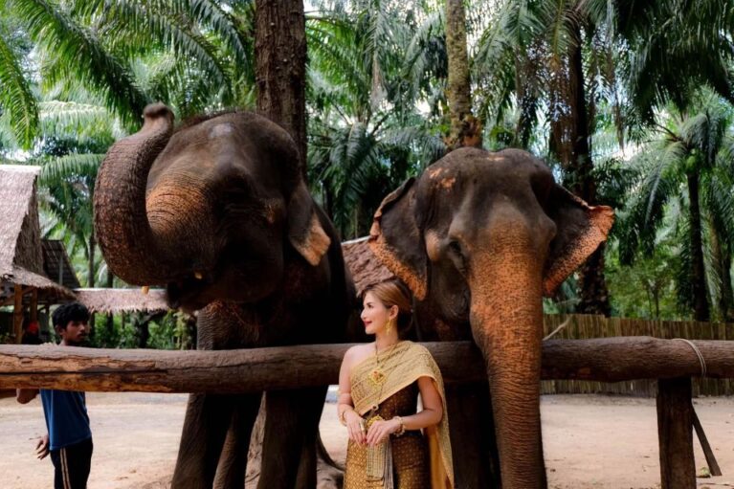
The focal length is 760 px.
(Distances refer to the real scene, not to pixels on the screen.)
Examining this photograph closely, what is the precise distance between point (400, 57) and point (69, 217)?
18495mm

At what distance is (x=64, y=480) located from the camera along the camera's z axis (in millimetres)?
4922

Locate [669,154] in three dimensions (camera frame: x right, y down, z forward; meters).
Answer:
(10.14, -3.02, 25.47)

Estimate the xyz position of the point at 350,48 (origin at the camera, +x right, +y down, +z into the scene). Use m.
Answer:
(-0.45, -5.42, 20.98)

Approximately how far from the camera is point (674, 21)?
52.6 feet

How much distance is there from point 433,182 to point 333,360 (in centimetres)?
127

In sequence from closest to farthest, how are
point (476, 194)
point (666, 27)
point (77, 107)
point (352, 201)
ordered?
point (476, 194) < point (666, 27) < point (352, 201) < point (77, 107)

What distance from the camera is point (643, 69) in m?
17.4

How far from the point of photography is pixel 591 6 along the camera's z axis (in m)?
14.7

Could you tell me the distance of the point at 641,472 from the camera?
7.59 meters

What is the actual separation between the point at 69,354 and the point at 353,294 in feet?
7.02

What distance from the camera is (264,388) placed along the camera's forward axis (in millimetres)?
3717

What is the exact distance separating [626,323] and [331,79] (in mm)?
11546

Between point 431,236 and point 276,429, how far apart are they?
4.42 ft

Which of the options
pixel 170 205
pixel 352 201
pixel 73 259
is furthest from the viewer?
pixel 73 259

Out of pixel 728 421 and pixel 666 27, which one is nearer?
pixel 728 421

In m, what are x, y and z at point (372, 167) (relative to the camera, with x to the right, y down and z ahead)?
(0.19, -2.58, 25.56)

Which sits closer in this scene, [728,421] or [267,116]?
[267,116]

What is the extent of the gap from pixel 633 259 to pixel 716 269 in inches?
204

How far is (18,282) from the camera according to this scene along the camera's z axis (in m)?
15.9

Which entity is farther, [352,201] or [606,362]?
[352,201]

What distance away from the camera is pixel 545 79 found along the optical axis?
1474cm

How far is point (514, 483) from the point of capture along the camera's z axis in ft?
10.2
